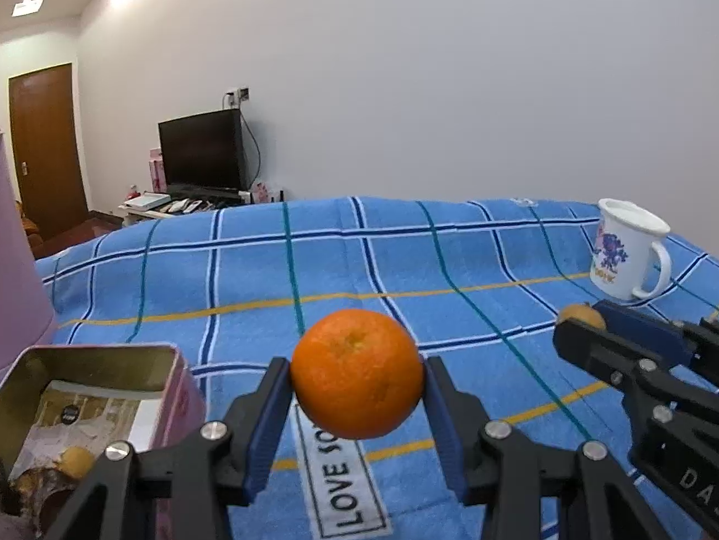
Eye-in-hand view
From the image, the width of the orange at (358, 377) is estimated at 4 cm.
Measured from the camera, the orange at (358, 377) is 10 cm away.
